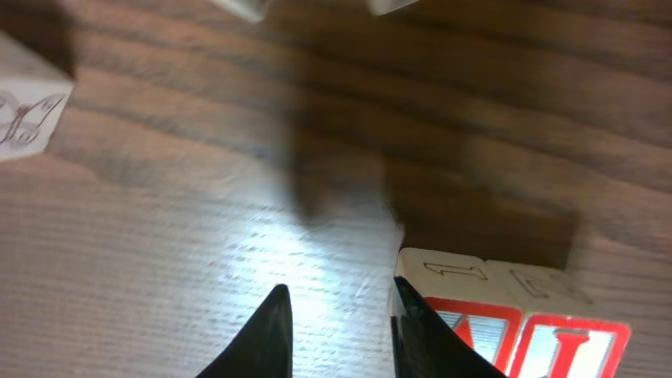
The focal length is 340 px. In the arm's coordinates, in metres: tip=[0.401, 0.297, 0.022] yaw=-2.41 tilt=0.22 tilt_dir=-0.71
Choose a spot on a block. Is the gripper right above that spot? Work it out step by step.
Block: pixel (36, 87)
Going straight down, the gripper lands at: (334, 267)
Offset right in the image ≈ -0.085 m
Offset up in the image ≈ 0.061 m
Image right, in the arm's axes = (cos(yaw), sin(yaw)) = (cos(-2.41), sin(-2.41)) = (-0.744, -0.668)
Image up, in the arm's axes = (-sin(yaw), cos(yaw)) = (0.668, -0.744)
Move = offset right × image right + offset up × image up = -0.085 × (-0.744, -0.668) + 0.061 × (0.668, -0.744) = (0.104, 0.011) m
Target = tip + move = (0.401, 0.297) + (0.104, 0.011) = (0.505, 0.308) m
Length of the move = √(0.104² + 0.011²) = 0.105 m
Lined up (within 0.02 m)? 0.105 ≥ 0.02, so no
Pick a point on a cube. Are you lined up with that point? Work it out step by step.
Cube: pixel (452, 278)
Going straight down, the gripper lands at: (334, 267)
Offset right in the image ≈ 0.035 m
Offset up in the image ≈ 0.006 m, ignoring height (the point only appears below the landing spot because of the viewpoint)
Image right, in the arm's axes = (cos(yaw), sin(yaw)) = (cos(-2.41), sin(-2.41)) = (-0.744, -0.668)
Image up, in the arm's axes = (-sin(yaw), cos(yaw)) = (0.668, -0.744)
Move = offset right × image right + offset up × image up = 0.035 × (-0.744, -0.668) + 0.006 × (0.668, -0.744) = (-0.022, -0.028) m
Target = tip + move = (0.401, 0.297) + (-0.022, -0.028) = (0.379, 0.269) m
Length of the move = √((-0.022)² + (-0.028)²) = 0.036 m
Lined up (within 0.02 m)? 0.036 ≥ 0.02, so no
